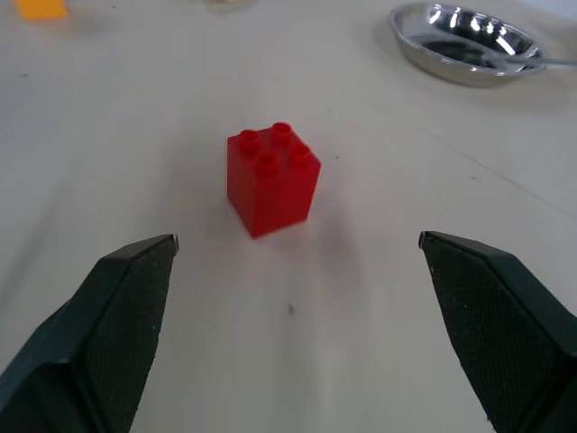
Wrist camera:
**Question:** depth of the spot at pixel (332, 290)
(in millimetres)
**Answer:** 152 millimetres

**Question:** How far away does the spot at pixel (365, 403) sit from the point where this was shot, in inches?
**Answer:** 4.8 inches

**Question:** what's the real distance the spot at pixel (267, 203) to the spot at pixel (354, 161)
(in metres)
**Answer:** 0.080 metres

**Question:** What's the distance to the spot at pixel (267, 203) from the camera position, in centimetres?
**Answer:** 15.5 centimetres

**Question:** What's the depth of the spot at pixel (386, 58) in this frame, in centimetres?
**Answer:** 32.1 centimetres

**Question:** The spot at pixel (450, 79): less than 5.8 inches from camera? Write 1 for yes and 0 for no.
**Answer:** 0

